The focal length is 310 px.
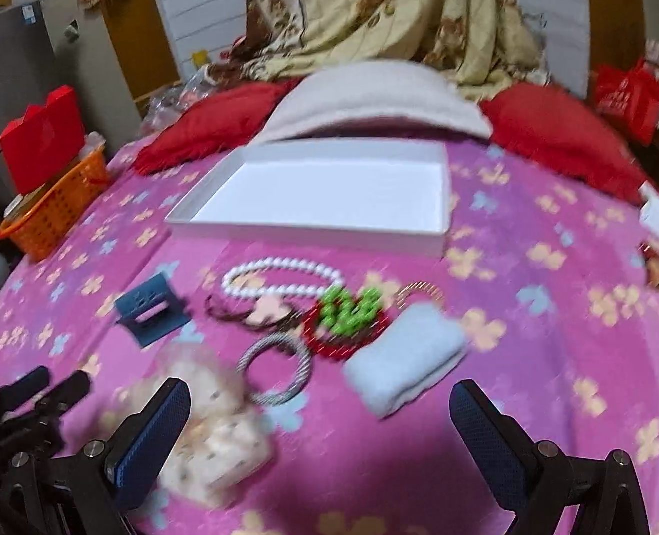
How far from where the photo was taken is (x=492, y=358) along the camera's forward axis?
0.675 feet

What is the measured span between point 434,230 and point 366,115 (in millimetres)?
271

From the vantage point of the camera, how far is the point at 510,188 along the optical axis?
13.98 inches

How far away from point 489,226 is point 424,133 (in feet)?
0.916

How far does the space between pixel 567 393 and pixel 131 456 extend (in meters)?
0.256

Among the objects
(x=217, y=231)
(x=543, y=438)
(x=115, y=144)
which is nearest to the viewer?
(x=543, y=438)

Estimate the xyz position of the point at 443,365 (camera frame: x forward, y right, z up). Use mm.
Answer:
(190, 78, -64)

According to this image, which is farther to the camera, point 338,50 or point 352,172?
point 338,50

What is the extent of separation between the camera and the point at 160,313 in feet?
0.873

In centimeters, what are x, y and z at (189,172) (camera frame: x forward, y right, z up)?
(54.9, -27.5, 19.5)

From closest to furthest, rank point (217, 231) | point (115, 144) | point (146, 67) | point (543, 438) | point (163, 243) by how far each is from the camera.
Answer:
point (543, 438), point (217, 231), point (163, 243), point (146, 67), point (115, 144)

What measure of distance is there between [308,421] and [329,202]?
26.4 centimetres

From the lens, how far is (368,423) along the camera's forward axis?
188 mm

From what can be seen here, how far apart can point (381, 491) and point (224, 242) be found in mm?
307

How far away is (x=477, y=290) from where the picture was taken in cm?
25.4

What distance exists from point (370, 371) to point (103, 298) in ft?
1.156

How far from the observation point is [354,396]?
205 mm

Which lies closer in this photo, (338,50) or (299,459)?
(299,459)

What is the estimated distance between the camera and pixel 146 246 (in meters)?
0.388

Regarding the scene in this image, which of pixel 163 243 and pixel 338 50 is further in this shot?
pixel 338 50

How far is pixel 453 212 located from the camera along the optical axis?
13.20 inches

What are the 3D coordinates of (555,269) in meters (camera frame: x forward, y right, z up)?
(0.254, 0.231, 0.004)

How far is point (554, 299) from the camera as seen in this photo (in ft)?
0.758
